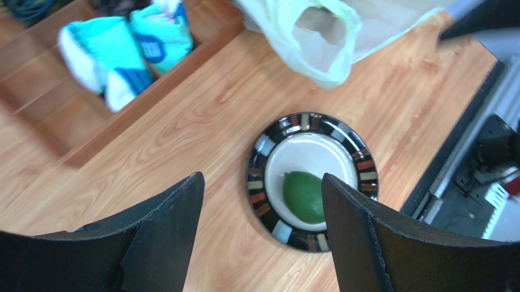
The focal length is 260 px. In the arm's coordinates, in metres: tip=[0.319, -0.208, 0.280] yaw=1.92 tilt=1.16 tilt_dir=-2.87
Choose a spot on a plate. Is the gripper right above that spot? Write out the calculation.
Plate: at (307, 143)
Going straight down, the gripper lands at: (230, 207)
Error right in the picture ≈ 0.125 m
Error up in the picture ≈ 0.109 m
Picture right, in the arm's axes = (cos(yaw), sin(yaw)) = (cos(1.92), sin(1.92)) = (-0.342, 0.940)
Picture up, in the arm's axes = (-sin(yaw), cos(yaw)) = (-0.940, -0.342)
Move = error right * picture right + error up * picture up = 0.125 * (-0.342, 0.940) + 0.109 * (-0.940, -0.342) = (-0.145, 0.080) m
New position = tip + move = (0.319, -0.208) + (-0.145, 0.080) = (0.174, -0.128) m
Distance to move = sqrt((-0.145)^2 + 0.080^2) = 0.166 m
Lined up (within 0.02 m)? 0.166 >= 0.02, so no
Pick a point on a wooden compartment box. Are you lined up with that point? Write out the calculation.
Wooden compartment box: at (63, 114)
Going straight down, the gripper lands at: (230, 207)
Error right in the picture ≈ -0.251 m
Error up in the picture ≈ 0.128 m
Picture right, in the arm's axes = (cos(yaw), sin(yaw)) = (cos(1.92), sin(1.92)) = (-0.342, 0.940)
Picture up, in the arm's axes = (-sin(yaw), cos(yaw)) = (-0.940, -0.342)
Move = error right * picture right + error up * picture up = -0.251 * (-0.342, 0.940) + 0.128 * (-0.940, -0.342) = (-0.034, -0.280) m
New position = tip + move = (0.319, -0.208) + (-0.034, -0.280) = (0.285, -0.488) m
Distance to move = sqrt((-0.034)^2 + (-0.280)^2) = 0.282 m
Lined up (within 0.02 m)? 0.282 >= 0.02, so no
